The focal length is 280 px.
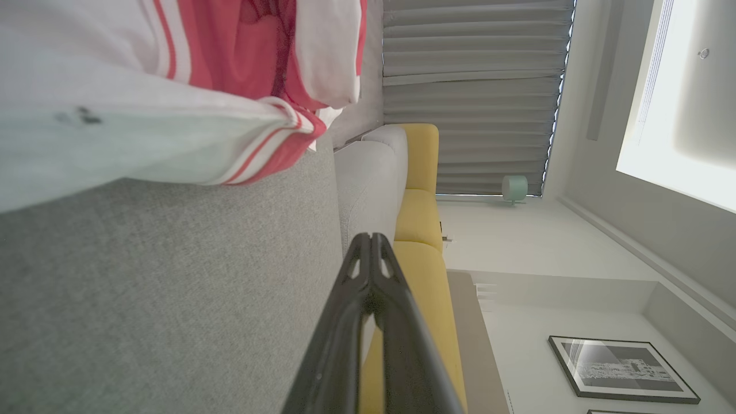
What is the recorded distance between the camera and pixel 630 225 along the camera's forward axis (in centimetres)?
238.9

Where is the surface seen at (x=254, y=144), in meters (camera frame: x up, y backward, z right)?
(0.029, -0.106, -0.043)

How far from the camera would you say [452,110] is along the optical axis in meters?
3.366

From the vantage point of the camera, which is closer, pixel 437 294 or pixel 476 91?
pixel 437 294

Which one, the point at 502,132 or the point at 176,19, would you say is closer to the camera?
the point at 176,19

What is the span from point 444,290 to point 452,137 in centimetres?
259.5

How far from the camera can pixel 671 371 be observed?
1.422m

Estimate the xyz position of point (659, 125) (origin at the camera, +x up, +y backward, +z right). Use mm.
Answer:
(762, -2135, 2344)

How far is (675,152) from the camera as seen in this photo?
1985mm

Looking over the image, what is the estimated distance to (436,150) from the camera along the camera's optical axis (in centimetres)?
280.9

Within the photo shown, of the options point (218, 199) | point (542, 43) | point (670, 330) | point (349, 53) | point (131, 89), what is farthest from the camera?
point (542, 43)

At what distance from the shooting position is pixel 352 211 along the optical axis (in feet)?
2.179

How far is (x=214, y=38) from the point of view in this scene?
113 mm

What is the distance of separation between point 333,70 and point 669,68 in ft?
10.692

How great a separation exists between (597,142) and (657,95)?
760 millimetres

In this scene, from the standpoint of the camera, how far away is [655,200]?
2140 millimetres

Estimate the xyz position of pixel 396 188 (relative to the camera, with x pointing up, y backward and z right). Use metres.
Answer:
(0.165, -1.473, 0.149)

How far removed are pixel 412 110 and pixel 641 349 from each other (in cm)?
300.6

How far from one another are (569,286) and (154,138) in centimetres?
241.8

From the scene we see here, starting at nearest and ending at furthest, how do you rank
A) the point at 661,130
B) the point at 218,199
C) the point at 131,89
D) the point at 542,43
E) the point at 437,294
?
the point at 131,89 → the point at 218,199 → the point at 437,294 → the point at 661,130 → the point at 542,43

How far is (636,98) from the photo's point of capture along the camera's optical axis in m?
2.346

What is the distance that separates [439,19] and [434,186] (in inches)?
73.18

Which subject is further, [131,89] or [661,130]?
[661,130]
